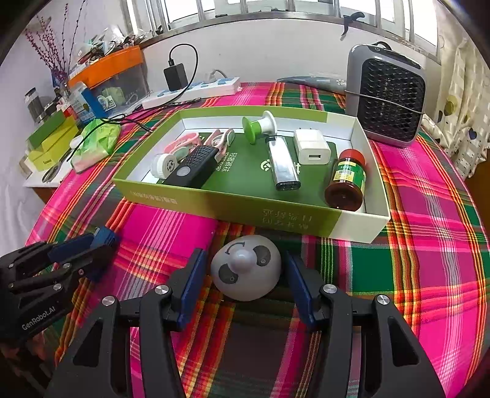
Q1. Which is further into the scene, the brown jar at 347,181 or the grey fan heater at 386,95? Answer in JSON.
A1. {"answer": "grey fan heater"}

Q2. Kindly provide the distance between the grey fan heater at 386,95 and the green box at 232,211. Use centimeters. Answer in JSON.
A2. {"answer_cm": 22.1}

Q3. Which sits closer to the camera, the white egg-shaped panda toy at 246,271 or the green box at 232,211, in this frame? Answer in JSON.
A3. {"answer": "white egg-shaped panda toy"}

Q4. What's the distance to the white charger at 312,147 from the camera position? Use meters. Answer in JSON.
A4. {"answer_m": 0.165}

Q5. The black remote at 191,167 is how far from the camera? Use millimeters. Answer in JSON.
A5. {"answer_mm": 161}

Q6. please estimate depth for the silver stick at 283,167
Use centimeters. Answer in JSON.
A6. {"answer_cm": 16.6}

